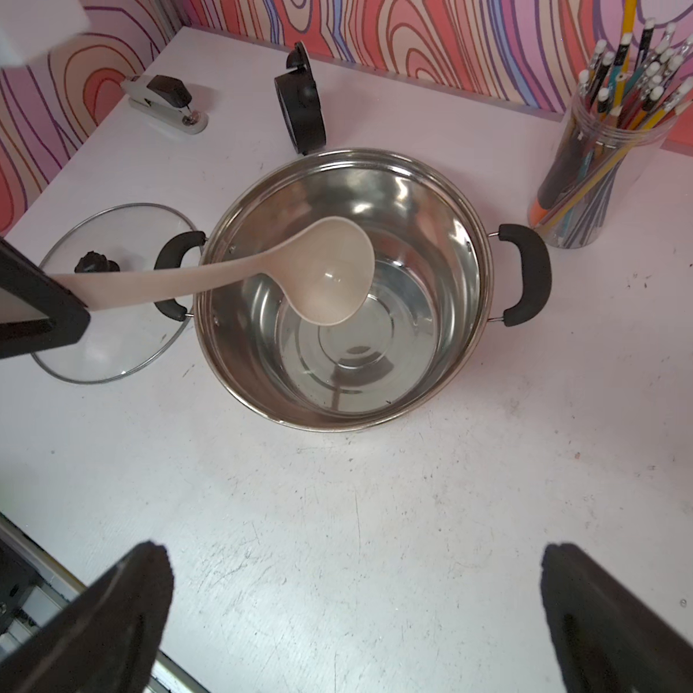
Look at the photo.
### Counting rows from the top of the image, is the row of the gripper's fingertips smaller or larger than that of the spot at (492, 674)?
The row number is smaller for the gripper's fingertips.

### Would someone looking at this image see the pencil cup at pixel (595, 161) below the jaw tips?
No.

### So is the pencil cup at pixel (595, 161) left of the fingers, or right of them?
Pretty sure it's right.

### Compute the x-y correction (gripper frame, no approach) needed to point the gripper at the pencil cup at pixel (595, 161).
You'd move 0.209 meters right and 0.070 meters up.

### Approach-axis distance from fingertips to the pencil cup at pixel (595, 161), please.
Something like 0.324 meters.

